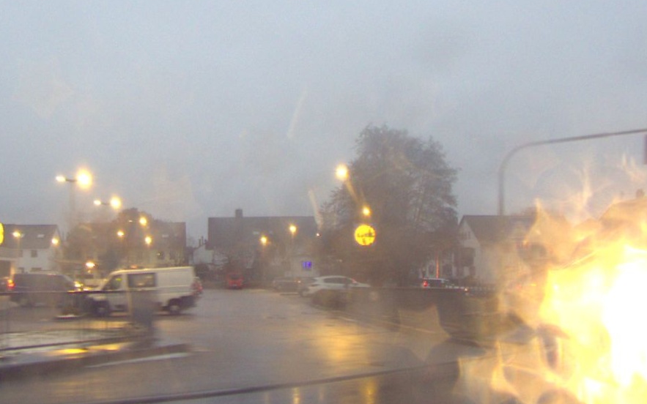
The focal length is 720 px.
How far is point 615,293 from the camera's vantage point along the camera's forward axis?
45128 millimetres

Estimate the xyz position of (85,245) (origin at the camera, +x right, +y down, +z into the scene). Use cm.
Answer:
(-1189, 203, 3473)

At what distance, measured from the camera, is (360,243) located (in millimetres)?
42221

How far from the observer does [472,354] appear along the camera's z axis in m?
15.1

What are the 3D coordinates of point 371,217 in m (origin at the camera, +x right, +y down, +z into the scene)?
(2.46, 0.89, 40.83)

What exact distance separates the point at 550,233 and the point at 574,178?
1.75m

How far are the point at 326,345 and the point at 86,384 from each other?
6793 mm

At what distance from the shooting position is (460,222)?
2513 centimetres

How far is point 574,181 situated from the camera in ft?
79.8

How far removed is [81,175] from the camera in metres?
32.5

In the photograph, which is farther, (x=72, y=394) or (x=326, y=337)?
(x=326, y=337)

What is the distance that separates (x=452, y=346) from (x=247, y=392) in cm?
693

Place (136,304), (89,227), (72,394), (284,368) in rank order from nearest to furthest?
(72,394) → (284,368) → (136,304) → (89,227)

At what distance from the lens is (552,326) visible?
2383 cm

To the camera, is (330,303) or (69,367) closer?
(69,367)

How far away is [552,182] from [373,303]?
289 inches

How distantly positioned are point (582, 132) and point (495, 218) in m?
3.50

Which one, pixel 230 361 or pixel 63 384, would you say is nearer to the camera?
pixel 63 384

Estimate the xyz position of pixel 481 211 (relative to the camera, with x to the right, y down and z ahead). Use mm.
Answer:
(5007, 342, 25150)

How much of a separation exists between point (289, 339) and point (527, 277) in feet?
36.5

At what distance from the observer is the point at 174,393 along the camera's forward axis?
9264mm

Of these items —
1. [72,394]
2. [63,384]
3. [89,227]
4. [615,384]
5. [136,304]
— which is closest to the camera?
[72,394]

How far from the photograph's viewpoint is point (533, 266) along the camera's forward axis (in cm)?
2477
